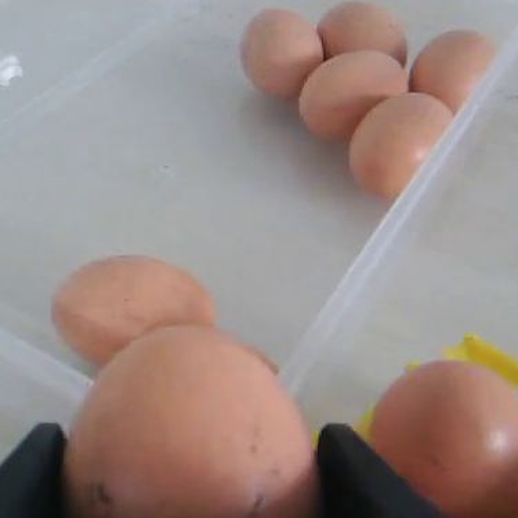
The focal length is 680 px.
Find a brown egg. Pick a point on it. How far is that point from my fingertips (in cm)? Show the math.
Where the fingertips would meet: at (194, 473), depth ~ 12.0 cm
Brown egg: at (194, 499), depth ~ 9.1 cm
Ahead = object depth - fingertip depth = 9.1 - 12.0 = -2.9 cm
Right of the fingertips ~ 0.0 cm
Down from the fingertips ~ -0.4 cm
Distance = sqrt(ahead**2 + right**2 + down**2) = sqrt((-2.9)**2 + 0.0**2 + (-0.4)**2) = 2.9 cm
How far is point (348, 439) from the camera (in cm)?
10.9
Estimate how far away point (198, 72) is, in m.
0.43
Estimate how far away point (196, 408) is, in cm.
9.6
